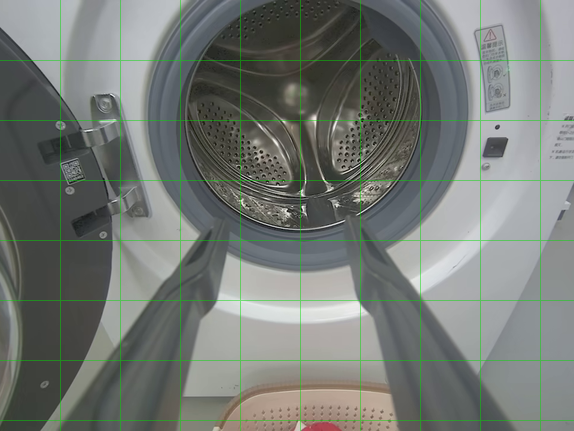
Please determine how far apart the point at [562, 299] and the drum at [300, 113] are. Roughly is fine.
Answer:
82cm
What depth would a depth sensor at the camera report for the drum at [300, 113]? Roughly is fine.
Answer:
68cm
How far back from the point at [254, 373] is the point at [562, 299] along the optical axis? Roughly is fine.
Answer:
23cm
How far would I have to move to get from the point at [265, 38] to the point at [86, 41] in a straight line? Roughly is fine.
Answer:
40cm
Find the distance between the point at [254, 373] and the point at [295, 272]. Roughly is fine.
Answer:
22cm
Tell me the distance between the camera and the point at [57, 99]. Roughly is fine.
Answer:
25cm
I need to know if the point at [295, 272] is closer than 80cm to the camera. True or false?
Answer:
true
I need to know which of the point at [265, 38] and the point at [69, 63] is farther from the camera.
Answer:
the point at [265, 38]
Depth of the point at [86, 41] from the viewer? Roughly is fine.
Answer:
27cm
